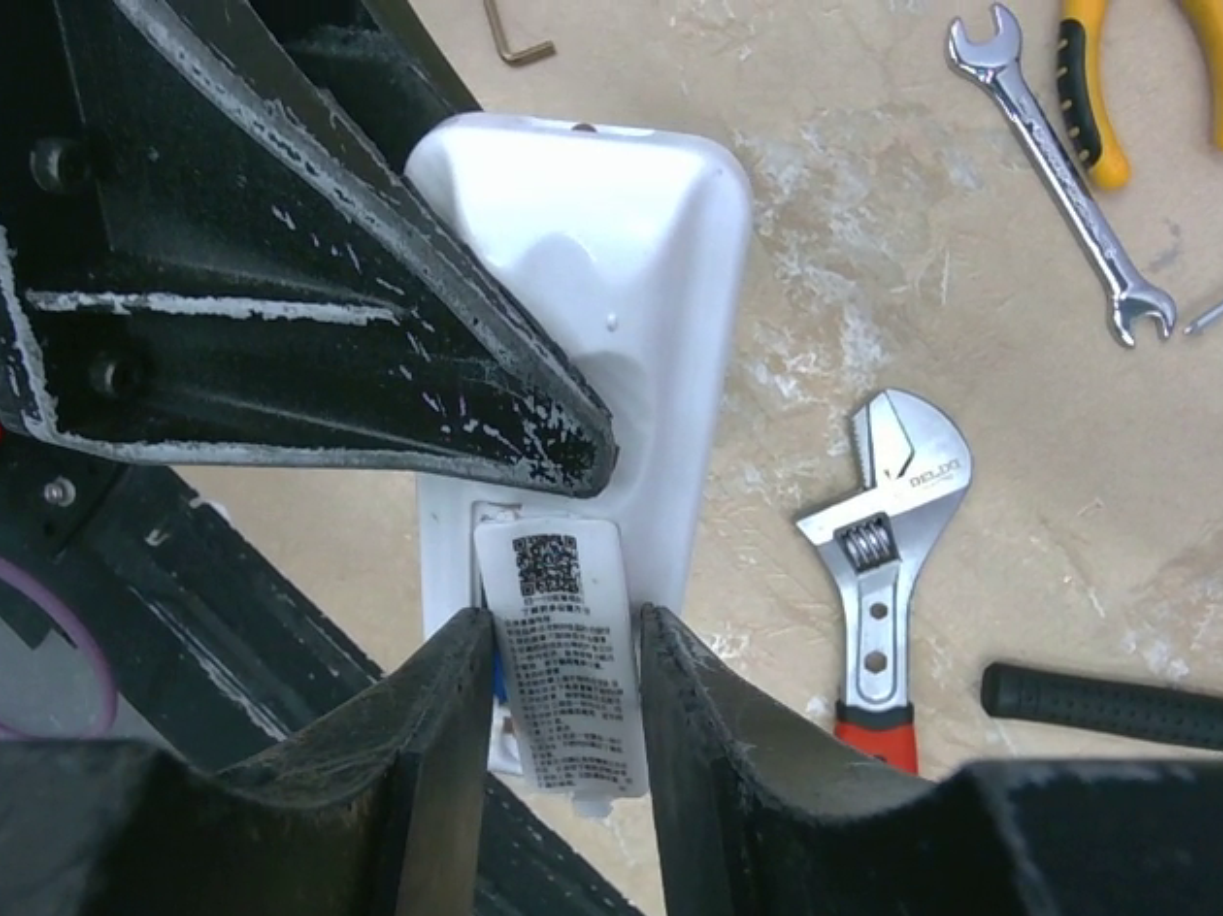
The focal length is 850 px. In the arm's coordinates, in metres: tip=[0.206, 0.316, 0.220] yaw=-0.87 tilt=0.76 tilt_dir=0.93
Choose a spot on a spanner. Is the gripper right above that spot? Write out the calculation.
Spanner: pixel (987, 59)
Spot straight below the gripper: (565, 626)
Offset right in the picture ≈ 0.112 m
Offset up in the picture ≈ 0.163 m
Picture right, in the arm's axes = (cos(yaw), sin(yaw)) = (cos(-0.87), sin(-0.87)) = (0.645, -0.764)
Picture up, in the arm's axes = (-sin(yaw), cos(yaw)) = (0.764, 0.645)
Move = offset right · picture right + offset up · picture up = 0.112 · (0.645, -0.764) + 0.163 · (0.764, 0.645) = (0.197, 0.020) m
Target = tip + move = (0.206, 0.316) + (0.197, 0.020) = (0.403, 0.336) m
Length of the move = √(0.197² + 0.020²) = 0.198 m
Lined up (within 0.02 m)? 0.198 ≥ 0.02, so no
